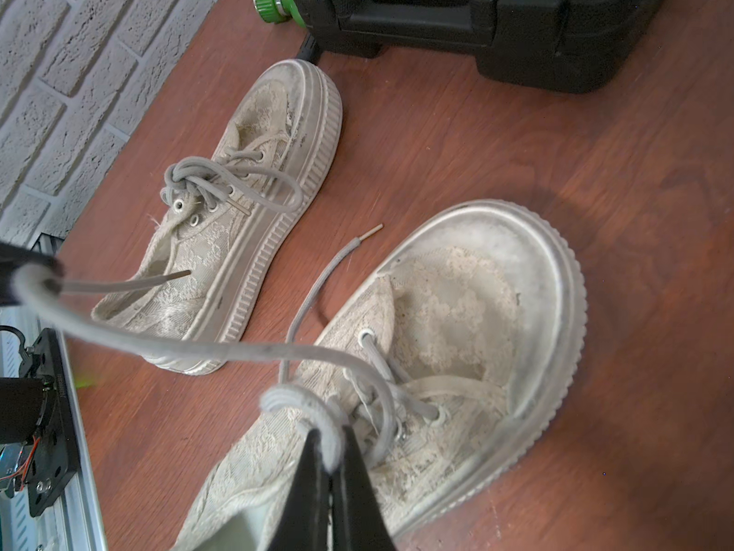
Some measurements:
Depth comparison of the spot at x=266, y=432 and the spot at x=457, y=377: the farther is the spot at x=266, y=432.
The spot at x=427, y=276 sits 6 inches from the camera.
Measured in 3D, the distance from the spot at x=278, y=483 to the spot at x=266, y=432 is 1 inch.
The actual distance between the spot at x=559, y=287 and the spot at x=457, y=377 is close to 2 inches.
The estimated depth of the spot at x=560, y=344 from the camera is 5 inches.
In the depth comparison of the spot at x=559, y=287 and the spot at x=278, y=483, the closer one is the spot at x=559, y=287.
